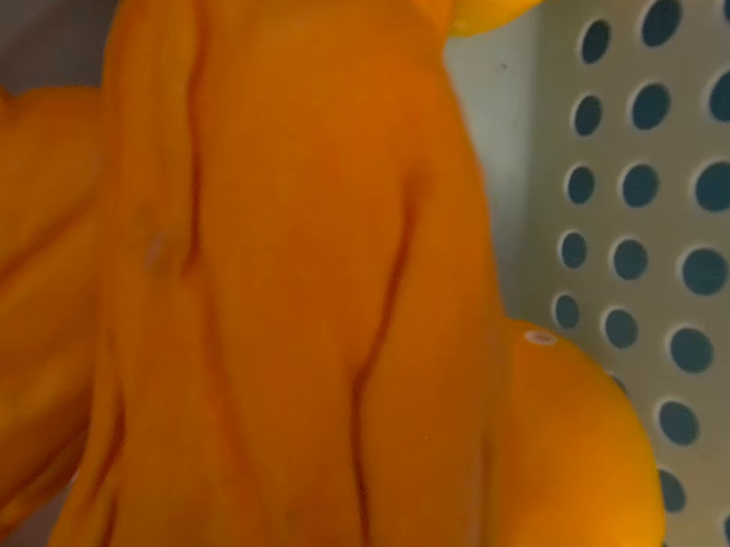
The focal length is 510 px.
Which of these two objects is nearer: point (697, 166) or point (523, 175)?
point (697, 166)

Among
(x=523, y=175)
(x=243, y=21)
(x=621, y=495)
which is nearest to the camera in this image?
(x=243, y=21)

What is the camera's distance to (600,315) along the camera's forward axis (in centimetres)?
13.5

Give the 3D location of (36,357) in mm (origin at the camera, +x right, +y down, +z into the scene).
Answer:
(-52, 12, 69)

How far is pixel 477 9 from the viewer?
115 mm

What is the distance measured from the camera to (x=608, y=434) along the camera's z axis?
11.6cm

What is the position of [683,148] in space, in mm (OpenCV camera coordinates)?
(56, -21, 115)

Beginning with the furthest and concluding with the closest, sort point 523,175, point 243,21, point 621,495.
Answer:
point 523,175 > point 621,495 > point 243,21

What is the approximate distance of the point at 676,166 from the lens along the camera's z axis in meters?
0.12

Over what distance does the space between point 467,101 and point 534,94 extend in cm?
1.6

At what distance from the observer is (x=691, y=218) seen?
115mm

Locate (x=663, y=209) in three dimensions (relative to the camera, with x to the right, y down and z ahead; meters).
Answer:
(0.056, -0.011, 0.120)

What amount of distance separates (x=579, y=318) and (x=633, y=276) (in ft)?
0.06

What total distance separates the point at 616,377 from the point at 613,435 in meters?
0.02

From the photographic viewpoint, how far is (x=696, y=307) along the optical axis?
11.5 centimetres

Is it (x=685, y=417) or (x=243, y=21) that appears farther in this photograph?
(x=685, y=417)

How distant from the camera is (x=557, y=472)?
108 mm

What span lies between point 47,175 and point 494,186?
114mm

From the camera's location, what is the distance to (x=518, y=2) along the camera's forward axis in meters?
0.12

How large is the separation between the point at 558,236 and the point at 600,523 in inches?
2.49

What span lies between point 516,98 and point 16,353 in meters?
0.13

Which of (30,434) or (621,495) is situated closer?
(30,434)

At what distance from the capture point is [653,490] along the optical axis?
0.385ft
